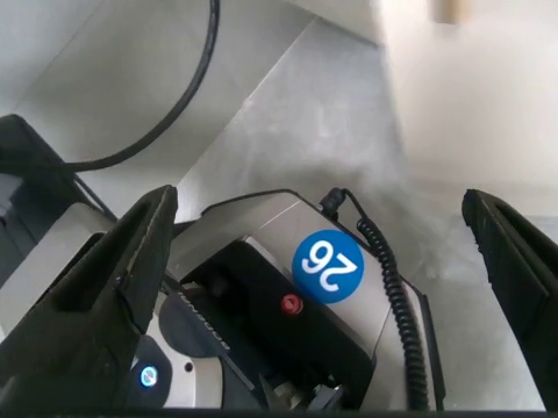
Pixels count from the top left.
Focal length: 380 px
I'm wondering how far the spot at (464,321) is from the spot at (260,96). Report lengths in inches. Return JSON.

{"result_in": 24.8}

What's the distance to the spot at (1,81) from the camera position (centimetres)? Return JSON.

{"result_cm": 57.3}

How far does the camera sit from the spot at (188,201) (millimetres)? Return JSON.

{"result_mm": 914}

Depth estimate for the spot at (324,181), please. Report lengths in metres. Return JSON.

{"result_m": 0.777}

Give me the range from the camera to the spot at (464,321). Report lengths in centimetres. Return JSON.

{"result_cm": 61.1}

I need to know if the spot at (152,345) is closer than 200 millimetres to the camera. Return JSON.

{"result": false}

